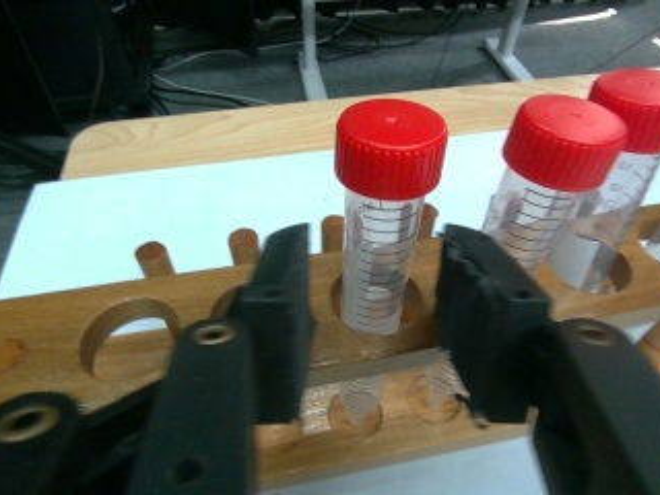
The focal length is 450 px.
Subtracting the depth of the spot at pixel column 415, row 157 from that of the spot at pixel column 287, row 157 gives 0.214m.
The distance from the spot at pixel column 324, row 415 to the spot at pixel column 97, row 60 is 1.271m.
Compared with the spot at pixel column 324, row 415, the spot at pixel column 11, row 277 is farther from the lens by 0.061m.
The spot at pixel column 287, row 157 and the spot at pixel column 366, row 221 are 0.212m apart.
